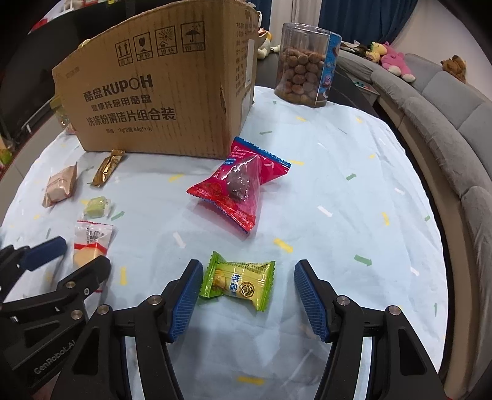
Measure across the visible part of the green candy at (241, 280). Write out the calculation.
Actual size ≈ 4.2 cm
Edge pixels: (206, 272), (272, 287)
Apparent size = sqrt((272 - 206)^2 + (287 - 272)^2) = 68 px
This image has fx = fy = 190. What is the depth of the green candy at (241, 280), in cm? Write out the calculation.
Depth = focal length * actual size / apparent size = 190 * 4.2 / 68 = 11.7 cm
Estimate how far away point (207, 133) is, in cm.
15.6
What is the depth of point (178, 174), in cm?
17.2
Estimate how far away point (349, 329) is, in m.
0.052
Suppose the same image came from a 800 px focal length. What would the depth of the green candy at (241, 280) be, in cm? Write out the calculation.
Depth = focal length * actual size / apparent size = 800 * 4.2 / 68 = 49.4 cm
